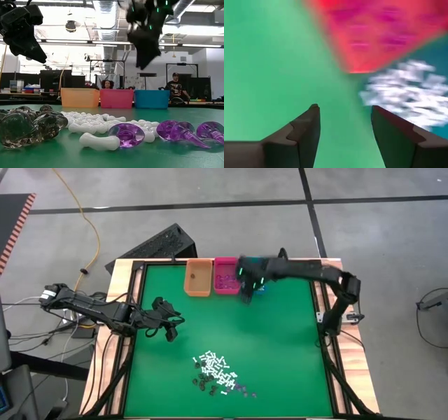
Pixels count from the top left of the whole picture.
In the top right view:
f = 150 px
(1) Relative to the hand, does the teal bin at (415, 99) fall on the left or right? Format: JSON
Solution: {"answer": "right"}
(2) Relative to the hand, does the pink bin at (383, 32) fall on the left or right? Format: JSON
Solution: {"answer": "right"}
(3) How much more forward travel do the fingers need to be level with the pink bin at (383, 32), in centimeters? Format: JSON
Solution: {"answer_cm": 16.9}
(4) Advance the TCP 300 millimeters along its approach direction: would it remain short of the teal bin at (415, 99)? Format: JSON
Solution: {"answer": false}
